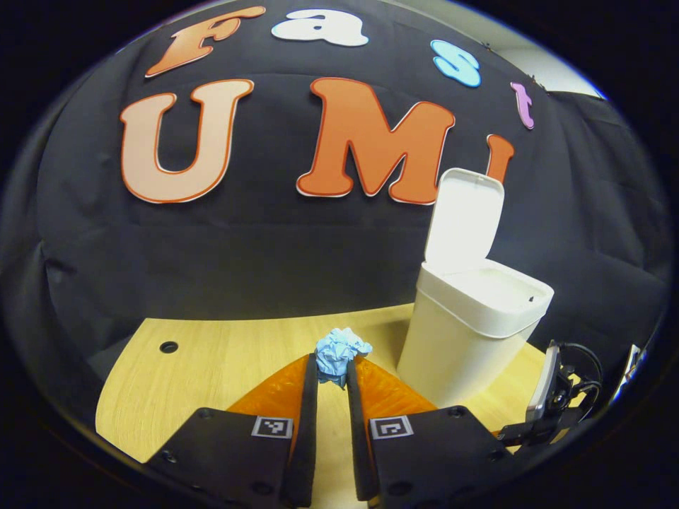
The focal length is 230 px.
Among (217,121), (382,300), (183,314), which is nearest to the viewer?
(217,121)

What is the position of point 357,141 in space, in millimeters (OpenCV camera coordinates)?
(39, -267, 419)

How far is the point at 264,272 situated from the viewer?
0.504 m

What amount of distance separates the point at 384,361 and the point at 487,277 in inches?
12.55

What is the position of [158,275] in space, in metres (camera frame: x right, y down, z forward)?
(-0.423, 0.053, 0.407)

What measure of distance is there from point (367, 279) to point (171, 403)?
0.572m

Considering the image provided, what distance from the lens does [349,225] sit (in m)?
0.502

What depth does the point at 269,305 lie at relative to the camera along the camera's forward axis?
54.7 centimetres

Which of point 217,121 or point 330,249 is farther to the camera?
point 330,249

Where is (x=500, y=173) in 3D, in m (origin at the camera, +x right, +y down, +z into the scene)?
(0.543, -0.311, 0.578)

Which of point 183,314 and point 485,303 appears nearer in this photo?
point 485,303

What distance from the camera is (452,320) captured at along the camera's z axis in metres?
0.281

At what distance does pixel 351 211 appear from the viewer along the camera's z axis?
48.8 centimetres

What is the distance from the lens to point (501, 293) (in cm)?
39.6

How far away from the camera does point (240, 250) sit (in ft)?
1.509

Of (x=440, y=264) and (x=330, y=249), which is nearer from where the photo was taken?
(x=440, y=264)

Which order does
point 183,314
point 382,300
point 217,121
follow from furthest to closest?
point 382,300 → point 183,314 → point 217,121

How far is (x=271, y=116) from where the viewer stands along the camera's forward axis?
34.6cm

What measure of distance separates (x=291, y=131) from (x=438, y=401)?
2.090ft

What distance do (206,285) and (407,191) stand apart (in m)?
0.544

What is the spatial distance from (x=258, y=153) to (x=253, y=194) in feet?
0.308

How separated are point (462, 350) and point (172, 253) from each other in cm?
58.3

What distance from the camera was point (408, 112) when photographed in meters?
0.412
